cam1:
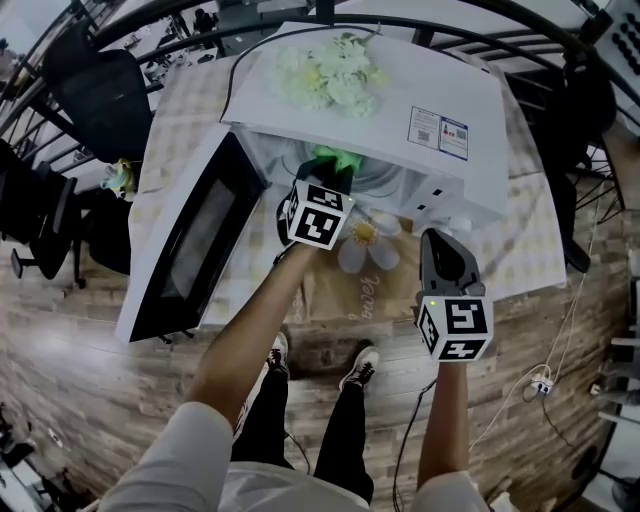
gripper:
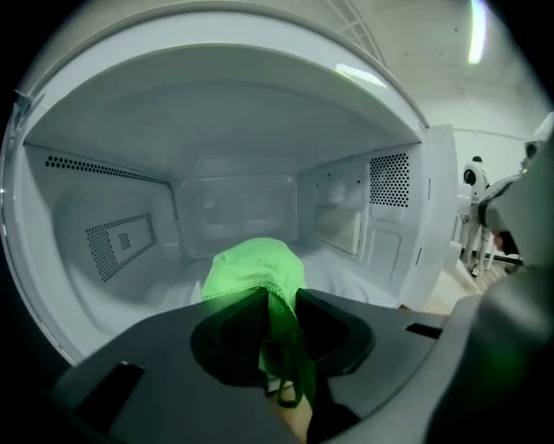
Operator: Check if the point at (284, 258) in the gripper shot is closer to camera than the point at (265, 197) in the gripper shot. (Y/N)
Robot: Y
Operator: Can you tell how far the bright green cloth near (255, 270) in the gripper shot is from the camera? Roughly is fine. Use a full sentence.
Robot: The camera's distance to the bright green cloth near (255, 270) in the gripper shot comes out to 0.09 meters.
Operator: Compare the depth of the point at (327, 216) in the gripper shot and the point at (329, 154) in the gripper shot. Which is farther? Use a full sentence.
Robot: Between the point at (327, 216) in the gripper shot and the point at (329, 154) in the gripper shot, the greater distance from the camera belongs to the point at (327, 216) in the gripper shot.
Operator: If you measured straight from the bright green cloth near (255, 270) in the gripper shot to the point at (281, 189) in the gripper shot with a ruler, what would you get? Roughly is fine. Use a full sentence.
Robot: From the bright green cloth near (255, 270) in the gripper shot to the point at (281, 189) in the gripper shot it is 0.25 meters.
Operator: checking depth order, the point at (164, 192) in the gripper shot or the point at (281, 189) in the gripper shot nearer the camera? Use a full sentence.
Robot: The point at (164, 192) in the gripper shot and the point at (281, 189) in the gripper shot differ in depth, and the closer of them is the point at (164, 192) in the gripper shot.
